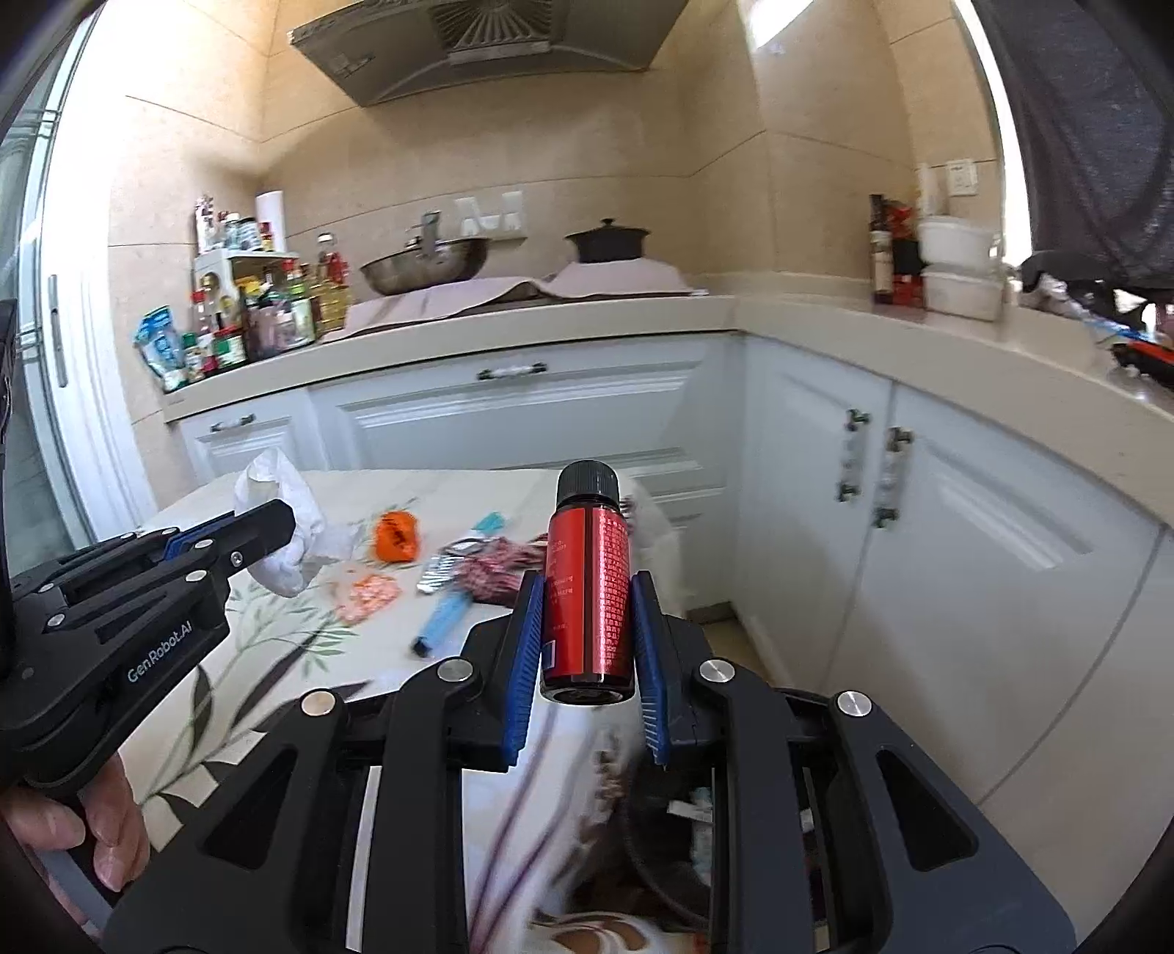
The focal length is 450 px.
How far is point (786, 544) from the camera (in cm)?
70.8
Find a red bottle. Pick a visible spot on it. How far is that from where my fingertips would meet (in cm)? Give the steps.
Where the fingertips would meet: pixel (592, 597), depth ≈ 12.9 cm
Red bottle: pixel (585, 614), depth ≈ 10.5 cm
Forward = object depth - fingertip depth = 10.5 - 12.9 = -2.4 cm
Right of the fingertips ≈ -0.2 cm
Down from the fingertips ≈ -0.3 cm
Distance = √(forward² + right² + down²) = √((-2.4)² + (-0.2)² + (-0.3)²) = 2.4 cm
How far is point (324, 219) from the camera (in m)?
1.03
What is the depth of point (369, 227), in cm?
107.2
